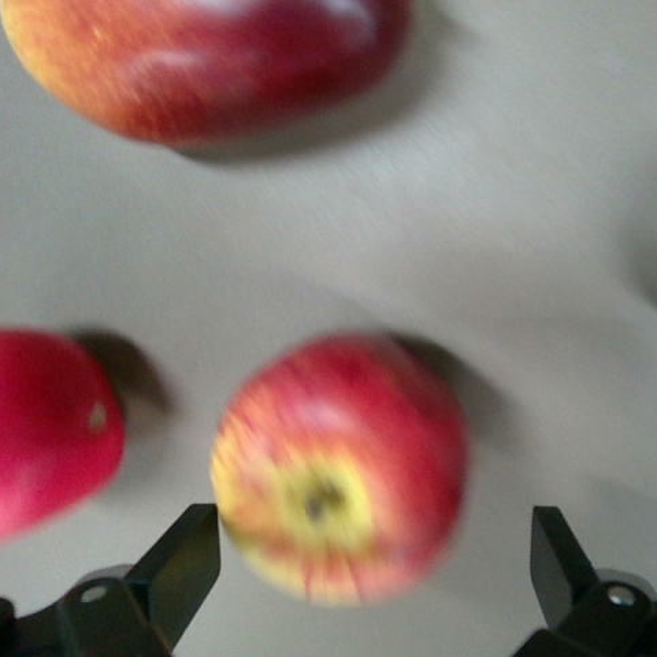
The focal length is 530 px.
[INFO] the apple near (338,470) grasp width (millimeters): 68
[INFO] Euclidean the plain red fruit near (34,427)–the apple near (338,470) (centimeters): 10.3
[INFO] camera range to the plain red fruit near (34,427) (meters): 0.163
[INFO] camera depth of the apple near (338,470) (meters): 0.133
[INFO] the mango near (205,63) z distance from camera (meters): 0.129
